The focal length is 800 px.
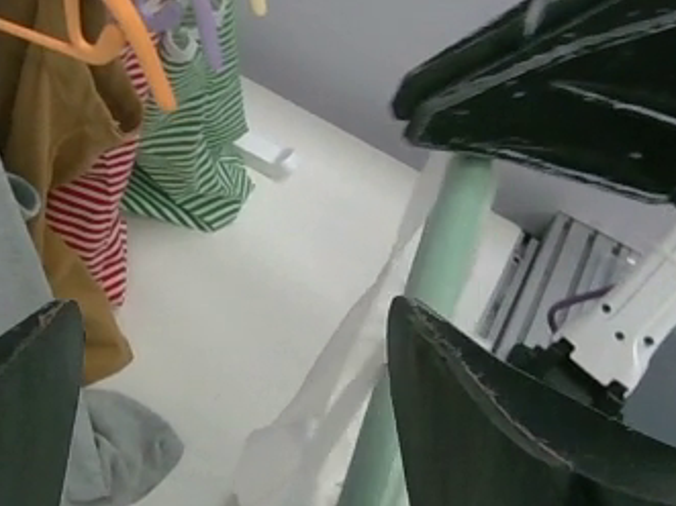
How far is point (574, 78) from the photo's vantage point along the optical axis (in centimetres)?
20.8

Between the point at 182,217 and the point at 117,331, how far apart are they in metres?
0.161

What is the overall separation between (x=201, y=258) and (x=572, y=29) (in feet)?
2.036

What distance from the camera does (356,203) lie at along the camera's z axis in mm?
895

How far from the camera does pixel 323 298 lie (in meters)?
0.802

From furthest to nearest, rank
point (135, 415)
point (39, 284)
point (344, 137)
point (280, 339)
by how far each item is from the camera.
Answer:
point (344, 137), point (280, 339), point (135, 415), point (39, 284)

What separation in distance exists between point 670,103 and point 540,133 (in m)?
0.035

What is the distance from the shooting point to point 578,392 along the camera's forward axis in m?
0.630

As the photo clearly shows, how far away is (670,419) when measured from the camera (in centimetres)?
83.0

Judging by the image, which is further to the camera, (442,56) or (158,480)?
(158,480)

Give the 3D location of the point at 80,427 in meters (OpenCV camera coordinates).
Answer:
(-0.197, 0.134, 0.597)

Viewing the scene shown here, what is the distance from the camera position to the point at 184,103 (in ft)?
2.078

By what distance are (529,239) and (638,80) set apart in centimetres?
74.8

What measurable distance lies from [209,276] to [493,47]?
597mm

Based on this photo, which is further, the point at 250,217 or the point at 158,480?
the point at 250,217

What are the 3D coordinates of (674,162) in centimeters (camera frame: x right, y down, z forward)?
(9.0, -2.5, 22.8)

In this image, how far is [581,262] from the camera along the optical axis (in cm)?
93.4

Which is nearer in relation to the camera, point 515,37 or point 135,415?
point 515,37

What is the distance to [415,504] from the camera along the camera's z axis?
5.17 inches

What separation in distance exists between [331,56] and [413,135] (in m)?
0.757

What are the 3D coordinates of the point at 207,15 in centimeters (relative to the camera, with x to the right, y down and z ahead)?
(-6.5, -11.9, 38.9)

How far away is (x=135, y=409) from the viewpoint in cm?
65.6

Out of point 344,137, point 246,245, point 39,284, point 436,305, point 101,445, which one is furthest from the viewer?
point 344,137
